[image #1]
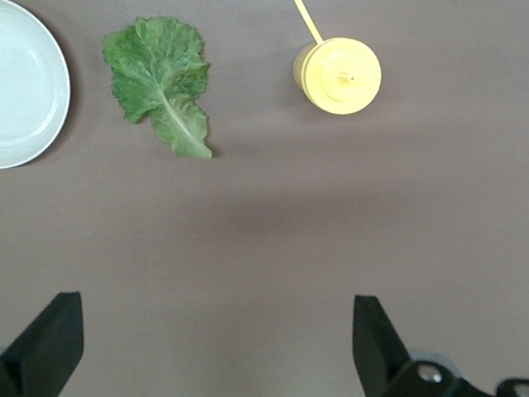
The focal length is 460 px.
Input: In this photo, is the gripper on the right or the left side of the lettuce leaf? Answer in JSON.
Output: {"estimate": "right"}
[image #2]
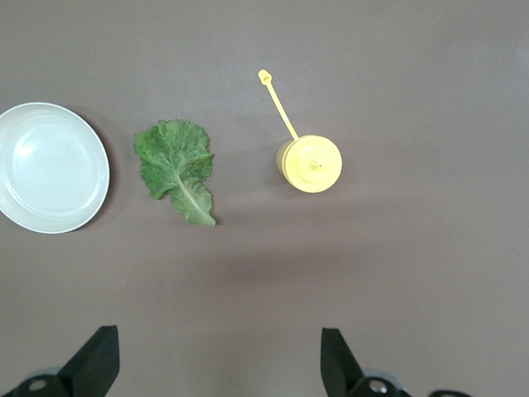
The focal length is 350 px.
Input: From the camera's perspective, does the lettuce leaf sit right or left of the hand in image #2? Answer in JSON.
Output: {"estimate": "left"}
